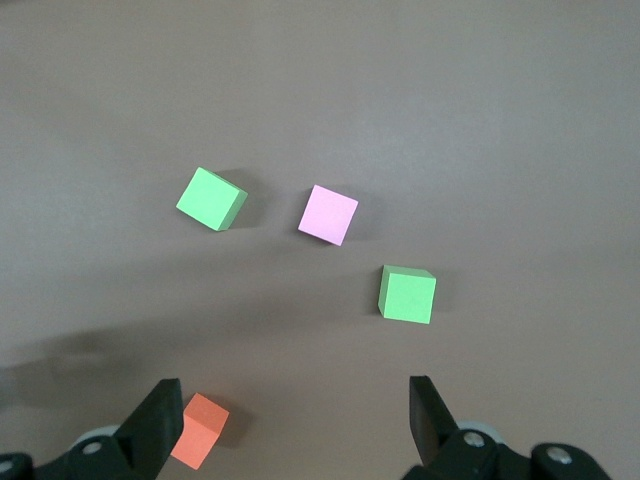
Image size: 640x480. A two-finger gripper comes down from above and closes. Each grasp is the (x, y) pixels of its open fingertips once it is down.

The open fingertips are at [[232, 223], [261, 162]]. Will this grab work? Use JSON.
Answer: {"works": false, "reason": "finger_hits_object"}

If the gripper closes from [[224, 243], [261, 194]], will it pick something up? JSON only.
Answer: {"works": false, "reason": "slips"}

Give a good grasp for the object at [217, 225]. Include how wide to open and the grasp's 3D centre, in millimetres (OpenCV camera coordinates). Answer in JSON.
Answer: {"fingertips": [[202, 226], [228, 171]], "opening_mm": 81, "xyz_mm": [-142, -56, 514]}

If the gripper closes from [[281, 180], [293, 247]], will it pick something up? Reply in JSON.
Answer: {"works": false, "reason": "slips"}

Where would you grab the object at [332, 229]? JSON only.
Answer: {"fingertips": [[300, 203], [355, 225]]}

